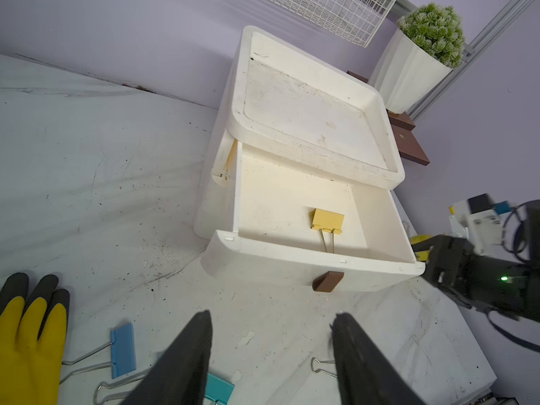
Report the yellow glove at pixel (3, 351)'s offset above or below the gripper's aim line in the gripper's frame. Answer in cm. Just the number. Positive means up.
-16.3
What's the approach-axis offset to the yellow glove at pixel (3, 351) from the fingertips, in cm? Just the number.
8.6
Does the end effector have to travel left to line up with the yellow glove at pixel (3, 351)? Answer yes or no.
yes
